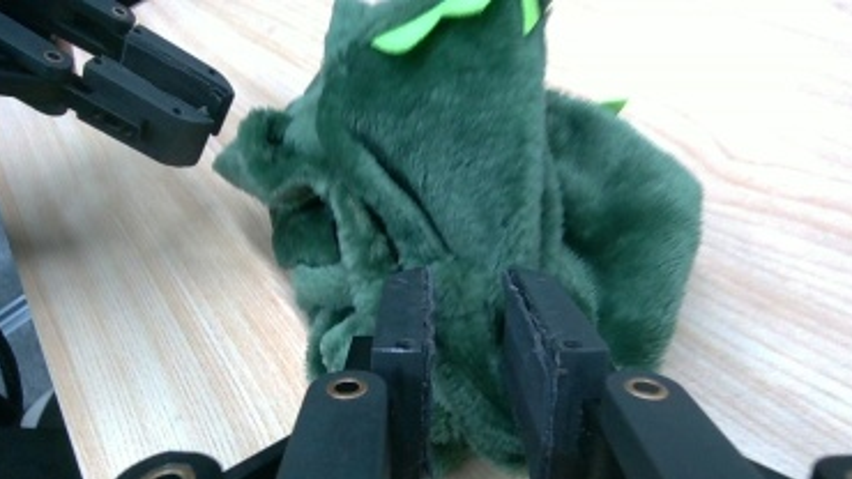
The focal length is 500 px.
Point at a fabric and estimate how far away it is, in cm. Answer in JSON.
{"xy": [434, 166], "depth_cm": 12.3}
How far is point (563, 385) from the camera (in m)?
0.072
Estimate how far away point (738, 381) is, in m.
0.142
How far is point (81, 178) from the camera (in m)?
0.286
